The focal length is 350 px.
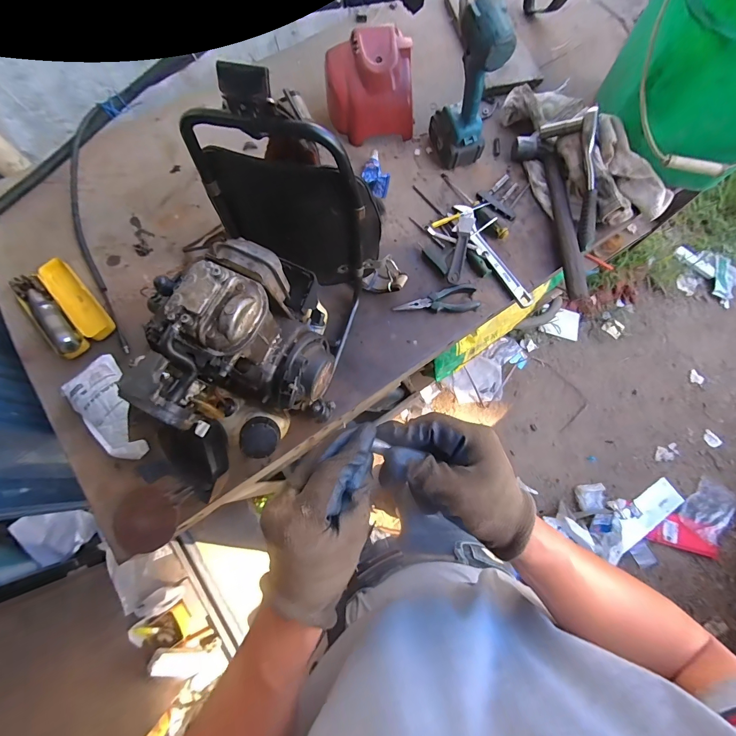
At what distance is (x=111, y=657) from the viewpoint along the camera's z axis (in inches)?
36.51

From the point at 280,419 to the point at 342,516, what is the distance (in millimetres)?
211

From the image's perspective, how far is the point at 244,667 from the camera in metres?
0.266

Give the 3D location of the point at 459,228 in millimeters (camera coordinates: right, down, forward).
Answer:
(179, -272, 683)

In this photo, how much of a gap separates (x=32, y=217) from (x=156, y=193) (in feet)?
0.800

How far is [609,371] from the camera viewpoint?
1501 mm

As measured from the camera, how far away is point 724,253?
1.705 meters

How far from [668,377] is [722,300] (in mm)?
535

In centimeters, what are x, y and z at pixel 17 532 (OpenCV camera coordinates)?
(-105.3, 49.4, 105.4)

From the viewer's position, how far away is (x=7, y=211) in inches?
27.30

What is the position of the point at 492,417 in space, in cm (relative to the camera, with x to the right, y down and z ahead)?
(51.1, 20.3, 143.7)

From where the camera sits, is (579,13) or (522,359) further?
(522,359)

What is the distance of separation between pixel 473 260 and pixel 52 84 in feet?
3.906

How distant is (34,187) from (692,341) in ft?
7.584

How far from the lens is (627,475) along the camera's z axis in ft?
4.525

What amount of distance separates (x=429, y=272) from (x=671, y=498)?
142.1cm

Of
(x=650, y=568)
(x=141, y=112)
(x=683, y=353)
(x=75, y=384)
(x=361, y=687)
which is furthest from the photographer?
(x=683, y=353)

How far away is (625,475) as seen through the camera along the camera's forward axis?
1.380 meters

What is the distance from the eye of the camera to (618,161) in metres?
0.688

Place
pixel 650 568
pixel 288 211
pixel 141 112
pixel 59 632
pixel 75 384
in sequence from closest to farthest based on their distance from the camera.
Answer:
pixel 288 211
pixel 75 384
pixel 141 112
pixel 59 632
pixel 650 568

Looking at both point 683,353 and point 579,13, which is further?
point 683,353

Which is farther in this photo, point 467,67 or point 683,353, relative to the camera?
point 683,353

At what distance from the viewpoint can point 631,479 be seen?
1375 mm
